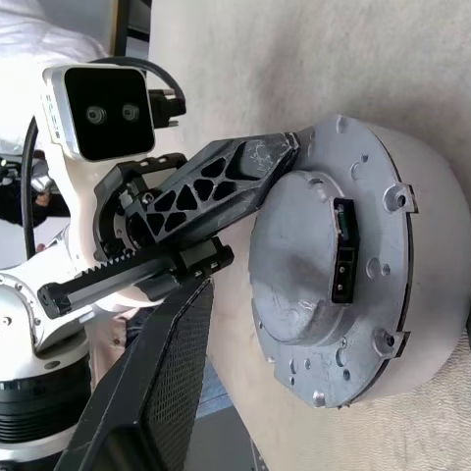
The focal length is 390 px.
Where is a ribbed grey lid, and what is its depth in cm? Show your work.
Location: (316, 265)
Endpoints: (321, 408), (400, 134)
Size in the image = √((400 − 321)² + (408 − 134)²) = 285 px
Physical size ≈ 8.1 cm
Depth = focal length × physical size / size in the image = 390 × 8.1 / 285 = 11.1 cm
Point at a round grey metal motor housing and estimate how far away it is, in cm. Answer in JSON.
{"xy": [376, 286], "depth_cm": 9.5}
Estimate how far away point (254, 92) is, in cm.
24.1
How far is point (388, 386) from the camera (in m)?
0.099
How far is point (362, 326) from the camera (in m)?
0.098
